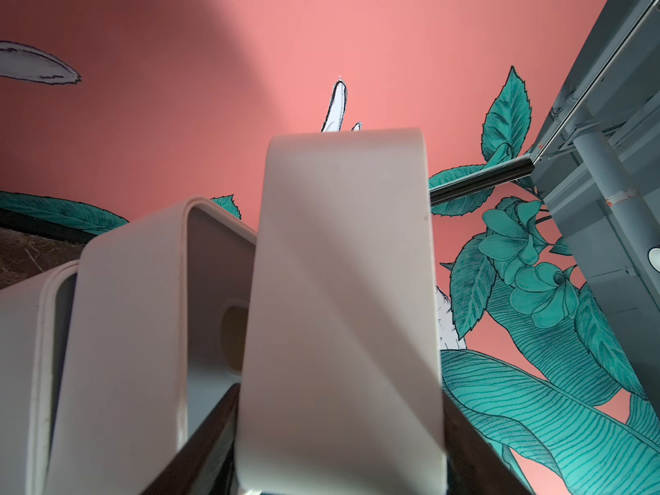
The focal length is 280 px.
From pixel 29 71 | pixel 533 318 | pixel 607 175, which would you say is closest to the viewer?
pixel 29 71

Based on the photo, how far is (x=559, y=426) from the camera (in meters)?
0.559

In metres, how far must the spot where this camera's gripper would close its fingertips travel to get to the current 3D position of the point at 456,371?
0.656

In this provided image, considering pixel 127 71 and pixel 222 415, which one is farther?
pixel 127 71

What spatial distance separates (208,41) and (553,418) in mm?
844

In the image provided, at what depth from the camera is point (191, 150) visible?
440mm

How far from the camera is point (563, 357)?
583 millimetres

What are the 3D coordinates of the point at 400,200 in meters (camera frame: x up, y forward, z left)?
(0.014, 0.087, -0.022)

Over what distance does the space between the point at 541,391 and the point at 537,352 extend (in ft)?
0.240

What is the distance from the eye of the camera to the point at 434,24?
35.6cm

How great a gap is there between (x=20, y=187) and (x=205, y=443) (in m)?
0.582

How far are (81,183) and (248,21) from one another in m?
0.368

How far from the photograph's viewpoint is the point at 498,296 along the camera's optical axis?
65.2 cm

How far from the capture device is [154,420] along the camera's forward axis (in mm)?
96

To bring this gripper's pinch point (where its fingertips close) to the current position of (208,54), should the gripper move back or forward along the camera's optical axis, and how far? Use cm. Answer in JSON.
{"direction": "forward", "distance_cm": 22.5}

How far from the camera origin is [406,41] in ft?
1.205

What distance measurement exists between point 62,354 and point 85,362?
0.016 meters

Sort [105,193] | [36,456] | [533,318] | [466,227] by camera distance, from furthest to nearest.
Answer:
[466,227] → [533,318] → [105,193] → [36,456]

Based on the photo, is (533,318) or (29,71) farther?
(533,318)

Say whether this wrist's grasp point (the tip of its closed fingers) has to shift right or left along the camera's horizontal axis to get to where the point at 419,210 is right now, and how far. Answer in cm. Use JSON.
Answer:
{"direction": "right", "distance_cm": 2.6}

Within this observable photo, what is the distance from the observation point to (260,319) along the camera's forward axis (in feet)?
0.267

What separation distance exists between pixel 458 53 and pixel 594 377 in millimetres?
639

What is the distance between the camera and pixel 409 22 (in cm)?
34.6

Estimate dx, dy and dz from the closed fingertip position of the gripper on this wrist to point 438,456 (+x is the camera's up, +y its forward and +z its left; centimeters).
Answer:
(-0.1, -2.6, -2.6)

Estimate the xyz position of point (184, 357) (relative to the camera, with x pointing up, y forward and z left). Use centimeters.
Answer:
(-3.7, 10.2, 5.2)

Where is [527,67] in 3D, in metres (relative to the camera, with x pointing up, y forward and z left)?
(0.284, 0.456, -0.334)

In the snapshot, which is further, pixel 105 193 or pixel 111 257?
pixel 105 193
